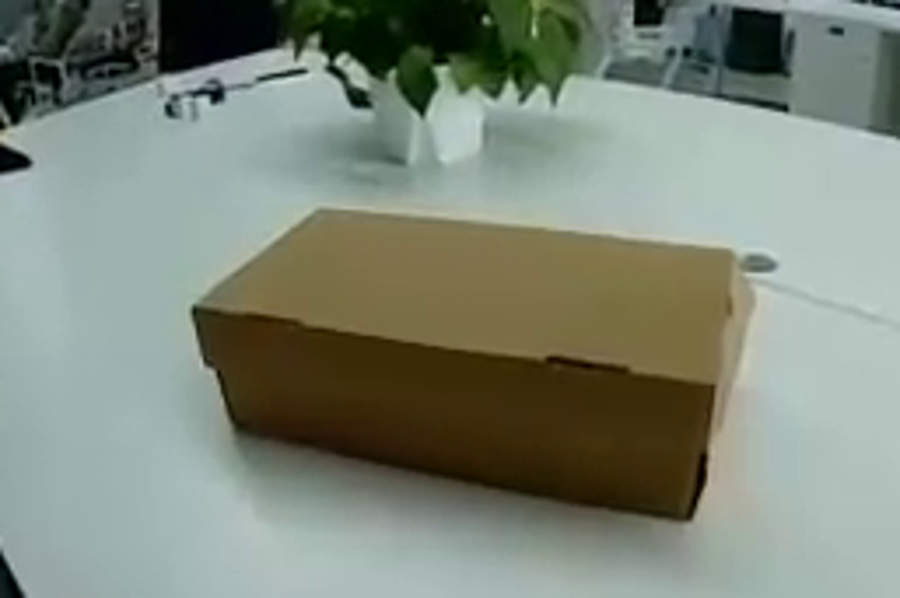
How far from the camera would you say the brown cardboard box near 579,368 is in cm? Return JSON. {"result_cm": 34.3}
